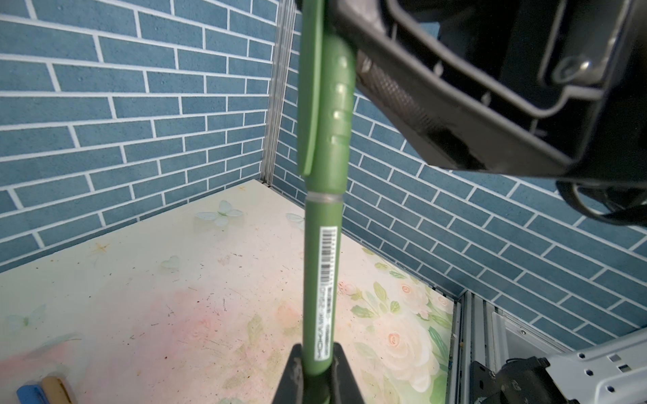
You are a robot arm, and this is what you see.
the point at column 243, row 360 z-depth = 34.4 cm
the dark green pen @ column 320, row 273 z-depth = 7.0 cm
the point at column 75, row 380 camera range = 27.0 cm
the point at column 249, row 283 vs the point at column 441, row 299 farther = the point at column 441, row 299
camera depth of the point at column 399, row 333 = 46.3 cm
